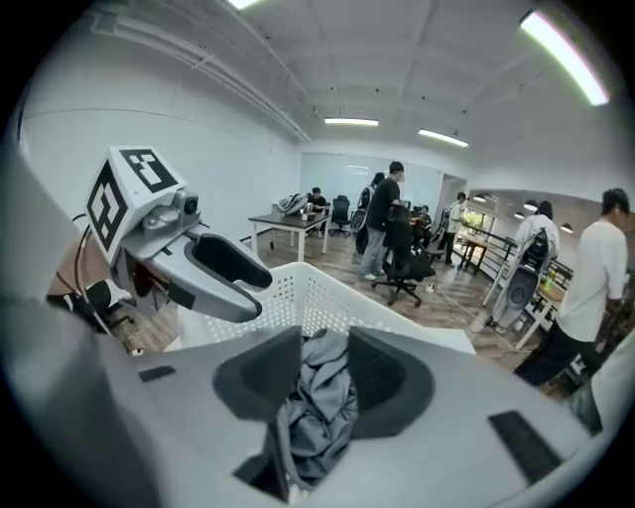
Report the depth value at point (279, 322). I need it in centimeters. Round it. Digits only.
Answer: 33
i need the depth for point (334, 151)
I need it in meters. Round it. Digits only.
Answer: 4.14
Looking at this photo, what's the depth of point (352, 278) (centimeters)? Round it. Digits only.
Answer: 222
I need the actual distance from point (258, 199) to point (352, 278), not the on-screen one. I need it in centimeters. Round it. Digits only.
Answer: 285
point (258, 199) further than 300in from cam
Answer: no
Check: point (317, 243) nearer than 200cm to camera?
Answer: no
